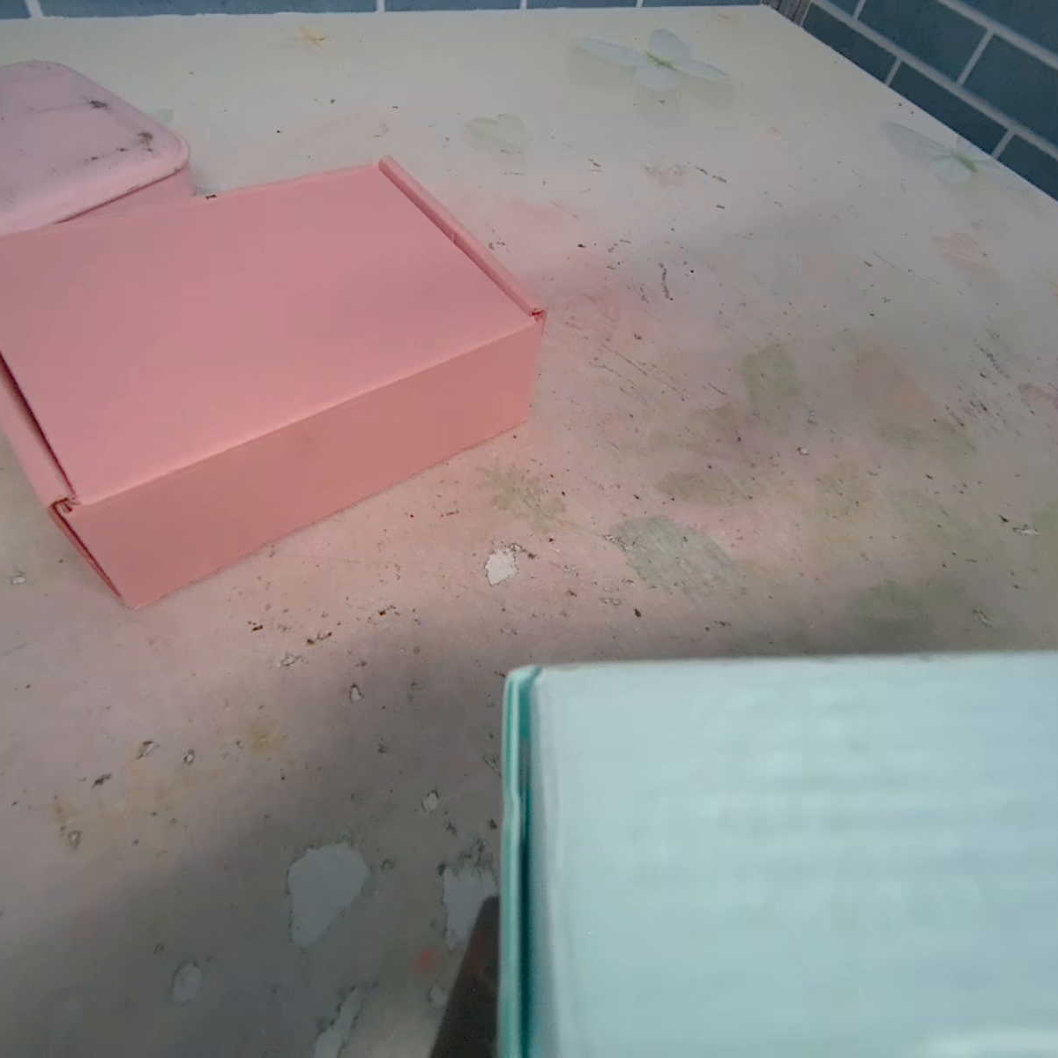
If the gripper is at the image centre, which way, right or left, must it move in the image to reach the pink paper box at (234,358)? left
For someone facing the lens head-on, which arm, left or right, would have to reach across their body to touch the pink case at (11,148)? left
